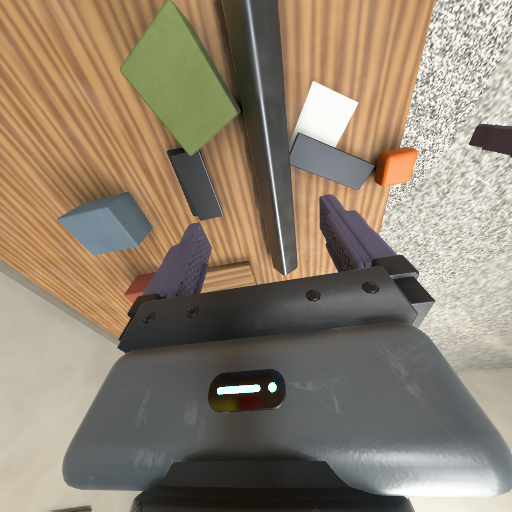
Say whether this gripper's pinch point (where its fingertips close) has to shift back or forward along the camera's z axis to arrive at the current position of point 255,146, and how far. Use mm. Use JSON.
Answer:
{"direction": "forward", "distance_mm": 131}

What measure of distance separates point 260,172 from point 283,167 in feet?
0.126

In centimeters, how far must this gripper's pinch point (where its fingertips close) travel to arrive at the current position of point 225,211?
27.2

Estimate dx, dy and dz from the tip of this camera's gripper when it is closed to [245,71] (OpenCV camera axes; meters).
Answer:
(-0.016, -0.201, 0.074)

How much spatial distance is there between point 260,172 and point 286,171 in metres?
0.043

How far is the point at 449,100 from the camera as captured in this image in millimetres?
930

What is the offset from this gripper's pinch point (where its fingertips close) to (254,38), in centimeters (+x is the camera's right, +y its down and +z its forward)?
(-0.5, -21.3, 5.0)

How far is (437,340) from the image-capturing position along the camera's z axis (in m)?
2.589

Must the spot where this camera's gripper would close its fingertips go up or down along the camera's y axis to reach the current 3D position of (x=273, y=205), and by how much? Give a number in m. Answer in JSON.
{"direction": "up", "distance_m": 0.064}

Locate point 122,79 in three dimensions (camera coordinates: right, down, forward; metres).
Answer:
(-0.196, -0.260, 0.269)

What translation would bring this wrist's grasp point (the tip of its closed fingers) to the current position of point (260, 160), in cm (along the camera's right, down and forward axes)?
(0.4, -12.5, 13.8)

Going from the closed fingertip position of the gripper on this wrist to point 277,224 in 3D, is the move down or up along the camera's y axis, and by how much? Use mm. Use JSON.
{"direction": "up", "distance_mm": 34}

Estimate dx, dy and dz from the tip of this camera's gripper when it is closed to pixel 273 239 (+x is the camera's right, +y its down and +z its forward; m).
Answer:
(0.034, -0.009, 0.236)

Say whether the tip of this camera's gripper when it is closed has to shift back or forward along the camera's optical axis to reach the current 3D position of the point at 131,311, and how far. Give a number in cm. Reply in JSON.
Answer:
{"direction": "back", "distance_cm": 6.5}

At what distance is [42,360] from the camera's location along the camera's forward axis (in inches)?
67.30

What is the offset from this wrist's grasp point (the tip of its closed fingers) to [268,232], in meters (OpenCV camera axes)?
(0.023, -0.024, 0.239)

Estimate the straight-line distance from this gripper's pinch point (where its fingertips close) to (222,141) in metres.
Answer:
0.249

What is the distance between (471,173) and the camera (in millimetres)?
1155

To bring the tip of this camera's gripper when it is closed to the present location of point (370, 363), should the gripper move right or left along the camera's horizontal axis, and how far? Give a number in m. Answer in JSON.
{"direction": "right", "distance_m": 0.023}

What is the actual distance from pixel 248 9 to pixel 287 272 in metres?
0.392
